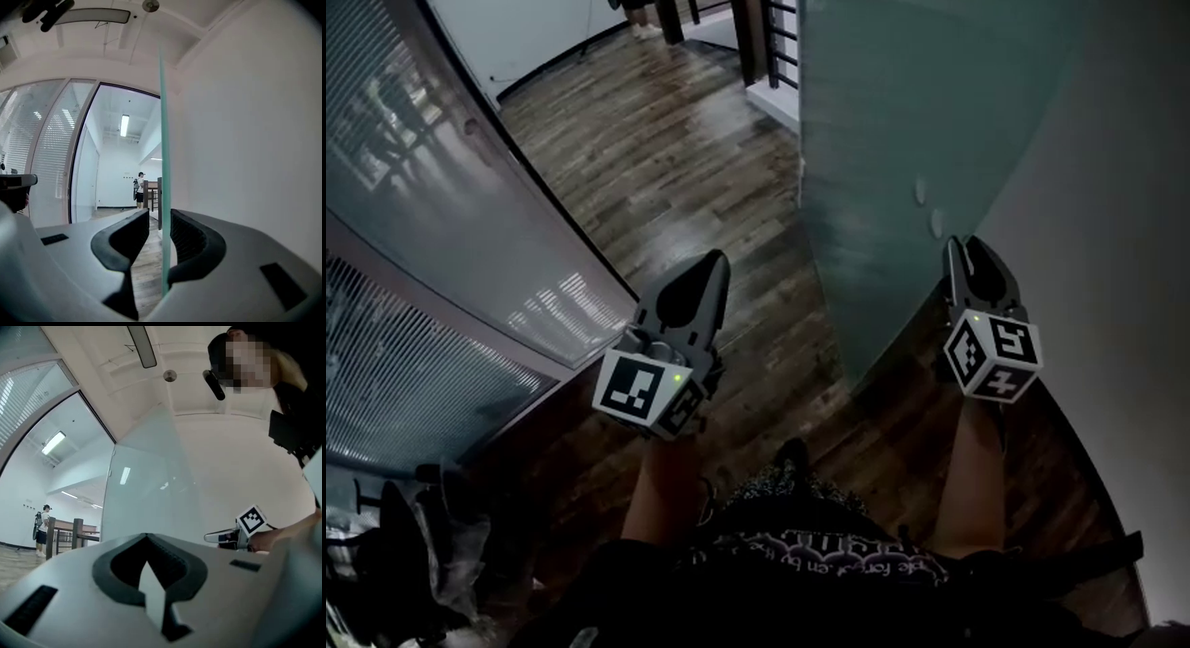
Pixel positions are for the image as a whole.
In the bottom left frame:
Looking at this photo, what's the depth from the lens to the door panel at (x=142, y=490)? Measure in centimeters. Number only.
76.0
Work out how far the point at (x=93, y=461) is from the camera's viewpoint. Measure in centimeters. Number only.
193.3
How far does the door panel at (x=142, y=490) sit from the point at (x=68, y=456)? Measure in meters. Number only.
3.735
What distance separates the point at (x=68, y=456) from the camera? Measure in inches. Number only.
93.6
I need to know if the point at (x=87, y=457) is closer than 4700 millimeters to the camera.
yes
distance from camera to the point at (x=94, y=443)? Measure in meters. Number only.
2.234
